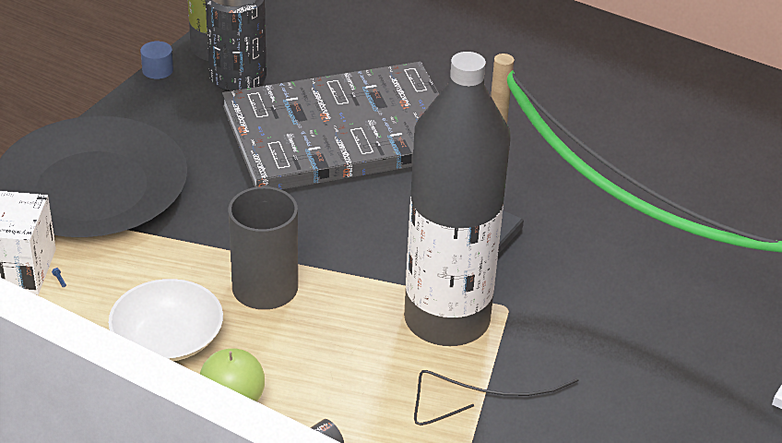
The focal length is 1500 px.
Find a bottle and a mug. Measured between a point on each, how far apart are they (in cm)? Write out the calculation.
Bottle: at (456, 209), depth ≈ 137.0 cm
Mug: at (264, 250), depth ≈ 146.4 cm
Gap across the image ≈ 18.7 cm
Depth gap = 146.4 - 137.0 = 9.4 cm
Total distance = sqrt(gap across the image^2 + depth gap^2) = sqrt(18.7^2 + 9.4^2) = 20.9 cm
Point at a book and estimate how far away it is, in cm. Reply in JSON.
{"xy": [329, 125], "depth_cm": 172.3}
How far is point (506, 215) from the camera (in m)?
1.62
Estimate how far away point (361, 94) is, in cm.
177.0
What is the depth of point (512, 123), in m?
1.77
